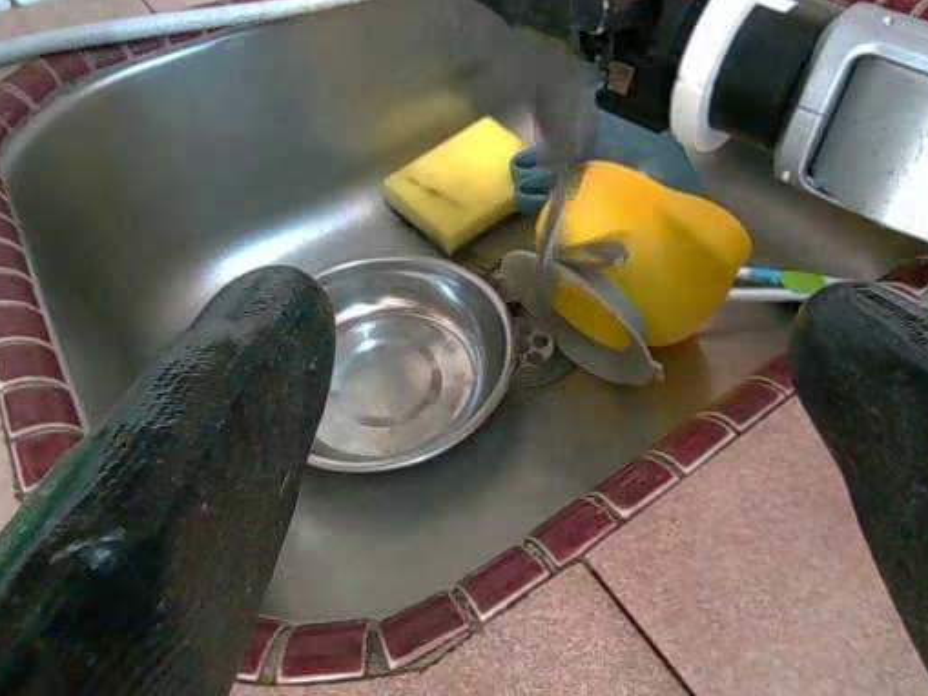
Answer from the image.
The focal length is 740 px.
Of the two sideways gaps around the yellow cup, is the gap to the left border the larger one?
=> yes
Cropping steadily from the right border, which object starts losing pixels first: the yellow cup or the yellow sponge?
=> the yellow cup
